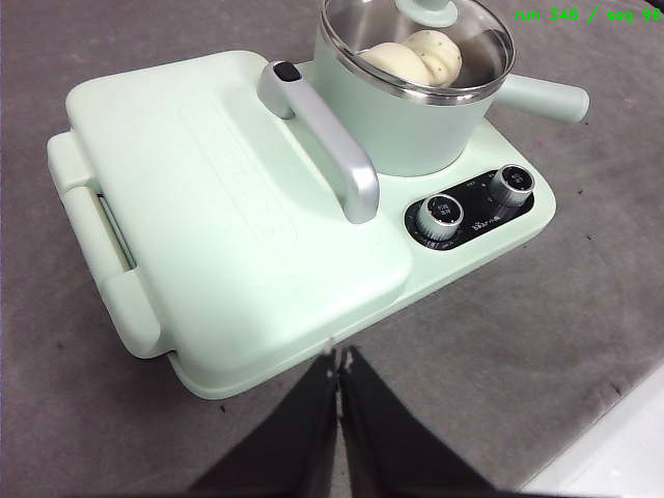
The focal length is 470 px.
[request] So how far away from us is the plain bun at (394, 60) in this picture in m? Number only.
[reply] 0.366
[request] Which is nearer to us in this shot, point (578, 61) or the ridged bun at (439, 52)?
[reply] ridged bun at (439, 52)
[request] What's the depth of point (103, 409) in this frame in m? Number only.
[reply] 0.319
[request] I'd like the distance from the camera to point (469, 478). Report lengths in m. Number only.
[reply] 0.069
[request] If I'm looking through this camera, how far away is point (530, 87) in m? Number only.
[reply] 0.402
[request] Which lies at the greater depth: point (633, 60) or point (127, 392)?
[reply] point (633, 60)
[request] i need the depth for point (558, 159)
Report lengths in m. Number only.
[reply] 0.542
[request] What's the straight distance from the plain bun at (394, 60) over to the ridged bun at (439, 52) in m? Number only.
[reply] 0.039
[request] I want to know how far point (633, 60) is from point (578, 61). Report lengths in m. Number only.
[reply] 0.105
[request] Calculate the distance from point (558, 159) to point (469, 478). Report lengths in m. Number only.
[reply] 0.544
